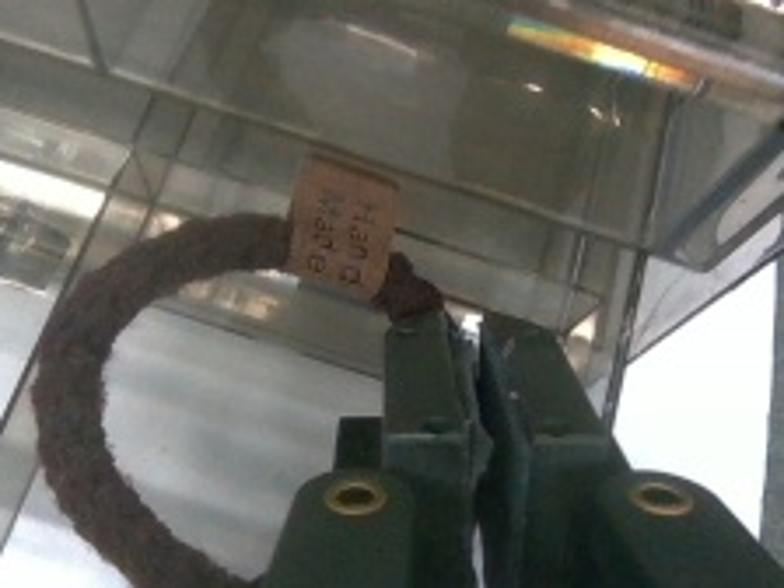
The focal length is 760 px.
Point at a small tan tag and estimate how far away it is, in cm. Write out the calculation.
Pixel: (344, 197)
Edge pixels: (291, 210), (391, 243)
Span in the image = √((391 - 291)² + (243 - 210)²) = 105 px
True span ≈ 1.3 cm
Depth = focal length · true span / span in the image = 760 · 1.3 / 105 = 9.4 cm
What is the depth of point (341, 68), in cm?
8.2
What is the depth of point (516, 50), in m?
0.072
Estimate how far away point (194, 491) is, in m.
0.147
